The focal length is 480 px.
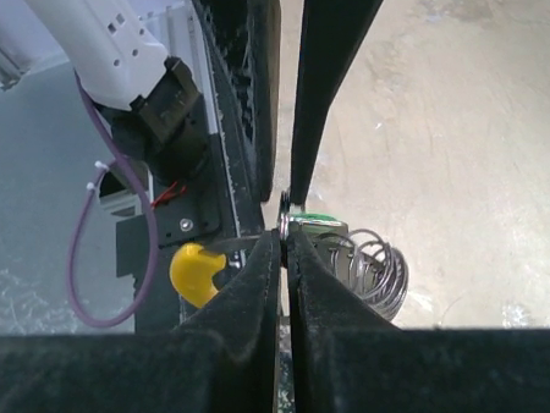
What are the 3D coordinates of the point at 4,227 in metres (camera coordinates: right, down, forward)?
(-0.319, 0.025, 0.571)

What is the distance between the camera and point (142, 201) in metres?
0.518

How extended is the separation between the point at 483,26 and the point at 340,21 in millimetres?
531

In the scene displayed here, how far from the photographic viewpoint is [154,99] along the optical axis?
41.6 centimetres

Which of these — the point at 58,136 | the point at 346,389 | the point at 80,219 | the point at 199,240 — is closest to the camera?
the point at 346,389

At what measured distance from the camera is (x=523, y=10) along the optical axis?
53.7 centimetres

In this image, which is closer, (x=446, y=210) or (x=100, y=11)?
(x=100, y=11)

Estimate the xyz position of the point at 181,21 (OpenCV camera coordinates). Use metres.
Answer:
(-0.135, -0.268, 0.683)

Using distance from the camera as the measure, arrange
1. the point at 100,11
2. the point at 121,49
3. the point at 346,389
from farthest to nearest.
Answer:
the point at 121,49 > the point at 100,11 > the point at 346,389

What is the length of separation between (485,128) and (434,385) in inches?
19.48

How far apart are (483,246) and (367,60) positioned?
0.263 m

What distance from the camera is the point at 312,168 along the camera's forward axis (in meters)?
0.129

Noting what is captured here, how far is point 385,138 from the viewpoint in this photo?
0.500 m

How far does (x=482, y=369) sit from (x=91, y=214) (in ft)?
1.838

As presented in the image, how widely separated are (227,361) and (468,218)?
1.413 feet

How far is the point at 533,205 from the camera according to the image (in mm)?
424

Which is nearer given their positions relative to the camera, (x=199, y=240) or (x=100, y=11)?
(x=100, y=11)

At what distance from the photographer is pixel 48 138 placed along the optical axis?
2.069 feet

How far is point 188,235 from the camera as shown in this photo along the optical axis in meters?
0.493

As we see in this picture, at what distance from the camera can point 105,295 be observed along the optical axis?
0.490 metres

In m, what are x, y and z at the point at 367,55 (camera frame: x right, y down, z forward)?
(0.111, -0.181, 0.565)

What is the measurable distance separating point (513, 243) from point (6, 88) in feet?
2.324

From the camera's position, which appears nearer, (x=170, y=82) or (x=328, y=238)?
(x=328, y=238)
